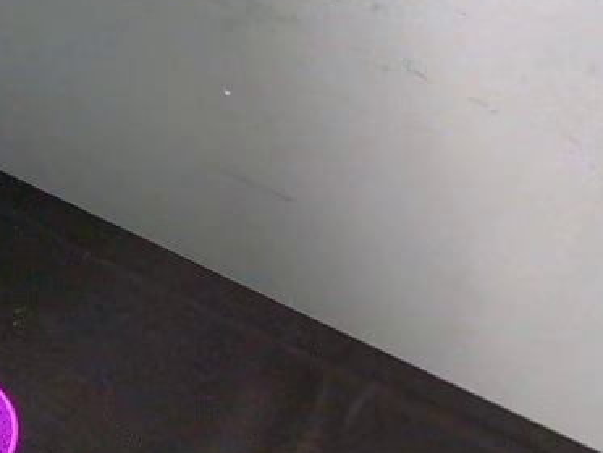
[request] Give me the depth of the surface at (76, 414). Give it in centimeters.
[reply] 30.5 cm
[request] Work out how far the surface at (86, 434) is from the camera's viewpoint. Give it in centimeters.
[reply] 29.5 cm
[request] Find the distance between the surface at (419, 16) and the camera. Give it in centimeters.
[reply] 63.4 cm
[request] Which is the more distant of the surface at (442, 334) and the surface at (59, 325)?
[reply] the surface at (442, 334)
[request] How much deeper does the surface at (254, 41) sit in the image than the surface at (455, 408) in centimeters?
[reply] 31.1 cm
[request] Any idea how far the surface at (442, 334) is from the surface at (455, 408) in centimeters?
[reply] 34.9 cm
